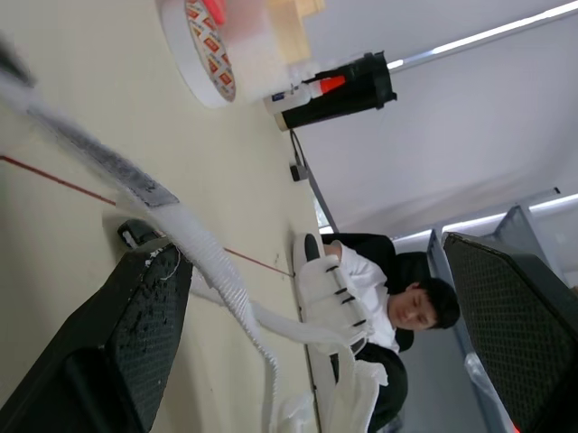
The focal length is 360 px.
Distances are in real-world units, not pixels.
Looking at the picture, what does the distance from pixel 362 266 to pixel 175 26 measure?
1138mm

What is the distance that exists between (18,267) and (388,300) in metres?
1.294

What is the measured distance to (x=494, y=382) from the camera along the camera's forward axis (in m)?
0.077

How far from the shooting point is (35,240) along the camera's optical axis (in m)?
0.106

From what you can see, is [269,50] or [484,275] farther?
[269,50]

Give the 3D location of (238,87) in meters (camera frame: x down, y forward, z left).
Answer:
(-0.125, 0.342, 0.048)

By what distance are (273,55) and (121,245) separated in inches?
10.06

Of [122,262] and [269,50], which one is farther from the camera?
[269,50]

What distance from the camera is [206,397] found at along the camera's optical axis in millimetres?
172

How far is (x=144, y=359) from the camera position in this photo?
6.7 centimetres

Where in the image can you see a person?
(397, 302)

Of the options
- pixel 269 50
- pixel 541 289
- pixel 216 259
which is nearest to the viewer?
pixel 541 289

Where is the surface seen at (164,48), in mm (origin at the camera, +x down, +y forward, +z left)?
(-112, 234, 83)

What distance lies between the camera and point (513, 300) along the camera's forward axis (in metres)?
0.071

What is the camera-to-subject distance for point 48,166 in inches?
4.62

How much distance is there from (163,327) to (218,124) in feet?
0.793

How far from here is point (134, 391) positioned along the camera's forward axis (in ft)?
0.207

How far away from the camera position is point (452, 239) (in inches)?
3.94
